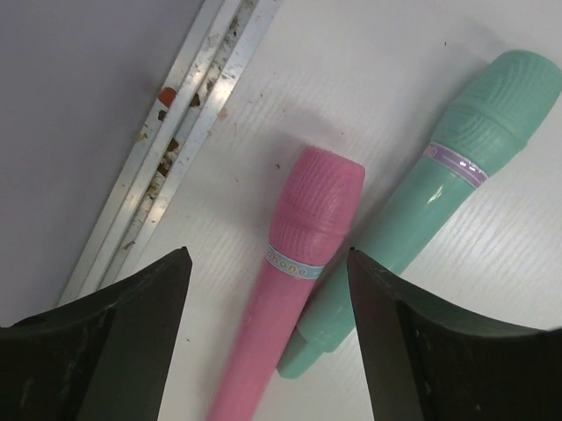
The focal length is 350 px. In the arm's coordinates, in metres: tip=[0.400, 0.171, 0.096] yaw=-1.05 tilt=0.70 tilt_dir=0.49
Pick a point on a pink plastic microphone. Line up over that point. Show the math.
Pink plastic microphone: at (317, 203)
Where the gripper would land: (270, 232)
Gap right in the picture ≈ 0.026 m
Gap up in the picture ≈ 0.019 m
Picture right, in the arm's axes = (cos(yaw), sin(yaw)) = (cos(-1.05), sin(-1.05)) = (0.498, -0.867)
Picture up, in the arm's axes = (-sin(yaw), cos(yaw)) = (0.867, 0.498)
Move = gap right × picture right + gap up × picture up = 0.026 × (0.498, -0.867) + 0.019 × (0.867, 0.498) = (0.029, -0.013) m
Target = tip + move = (0.400, 0.171) + (0.029, -0.013) = (0.429, 0.158) m
Length of the move = √(0.029² + (-0.013)²) = 0.032 m
Lined up before the move (within 0.02 m)? 0.032 ≥ 0.02, so no
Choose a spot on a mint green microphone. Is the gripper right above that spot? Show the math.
Mint green microphone: at (486, 124)
Where the gripper would land: (270, 232)
Gap right in the picture ≈ 0.113 m
Gap up in the picture ≈ 0.060 m
Picture right, in the arm's axes = (cos(yaw), sin(yaw)) = (cos(-1.05), sin(-1.05)) = (0.498, -0.867)
Picture up, in the arm's axes = (-sin(yaw), cos(yaw)) = (0.867, 0.498)
Move = gap right × picture right + gap up × picture up = 0.113 × (0.498, -0.867) + 0.060 × (0.867, 0.498) = (0.108, -0.068) m
Target = tip + move = (0.400, 0.171) + (0.108, -0.068) = (0.508, 0.103) m
Length of the move = √(0.108² + (-0.068)²) = 0.128 m
Lined up (within 0.02 m)? 0.128 ≥ 0.02, so no
